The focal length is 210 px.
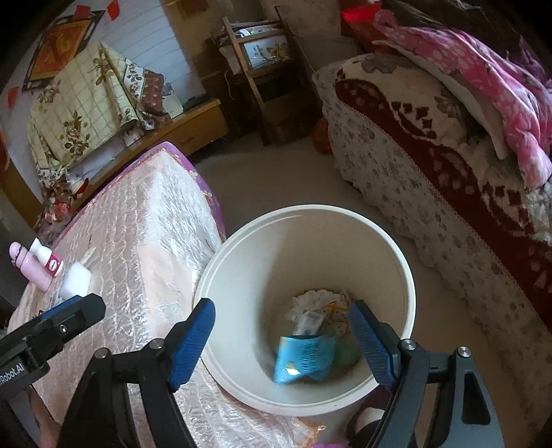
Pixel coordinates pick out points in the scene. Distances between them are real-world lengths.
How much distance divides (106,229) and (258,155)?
106.9cm

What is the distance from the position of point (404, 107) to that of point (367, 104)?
9.6 centimetres

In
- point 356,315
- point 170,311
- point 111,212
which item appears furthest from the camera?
point 111,212

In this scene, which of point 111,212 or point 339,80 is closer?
point 111,212

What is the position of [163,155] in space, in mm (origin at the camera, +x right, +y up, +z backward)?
(-306, 231, -468)

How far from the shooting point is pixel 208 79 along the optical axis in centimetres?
115.0

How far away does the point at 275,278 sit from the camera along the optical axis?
0.40 meters

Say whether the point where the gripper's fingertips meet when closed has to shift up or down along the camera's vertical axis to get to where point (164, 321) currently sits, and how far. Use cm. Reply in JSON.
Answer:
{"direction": "down", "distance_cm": 4.0}

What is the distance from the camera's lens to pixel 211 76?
1.14m

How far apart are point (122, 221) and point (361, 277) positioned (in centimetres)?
42.5

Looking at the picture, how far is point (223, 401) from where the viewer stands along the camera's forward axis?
0.17 meters

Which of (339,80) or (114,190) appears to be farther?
(114,190)

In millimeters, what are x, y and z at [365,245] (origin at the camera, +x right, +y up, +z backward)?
(120, -5, -273)

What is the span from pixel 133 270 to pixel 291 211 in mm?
224

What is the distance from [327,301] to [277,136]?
106.5 centimetres

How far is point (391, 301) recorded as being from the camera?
23.7cm

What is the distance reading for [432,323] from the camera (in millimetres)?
433

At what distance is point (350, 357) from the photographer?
33.7 cm

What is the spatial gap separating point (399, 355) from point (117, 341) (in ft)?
0.76

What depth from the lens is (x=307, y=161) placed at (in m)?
1.03

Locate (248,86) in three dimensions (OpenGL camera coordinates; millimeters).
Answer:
(-171, 886, -957)

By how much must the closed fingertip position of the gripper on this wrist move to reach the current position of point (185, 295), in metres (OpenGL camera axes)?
(-0.117, -0.030, -0.111)

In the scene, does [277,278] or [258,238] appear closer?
[258,238]

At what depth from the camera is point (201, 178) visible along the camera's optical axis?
668 mm

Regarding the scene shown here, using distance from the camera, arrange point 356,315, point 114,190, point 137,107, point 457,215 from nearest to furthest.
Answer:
point 356,315 → point 457,215 → point 114,190 → point 137,107

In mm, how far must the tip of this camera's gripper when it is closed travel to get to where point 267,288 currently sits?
280

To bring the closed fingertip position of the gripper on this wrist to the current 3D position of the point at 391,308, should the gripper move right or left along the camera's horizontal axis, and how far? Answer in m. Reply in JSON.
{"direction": "right", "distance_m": 0.143}
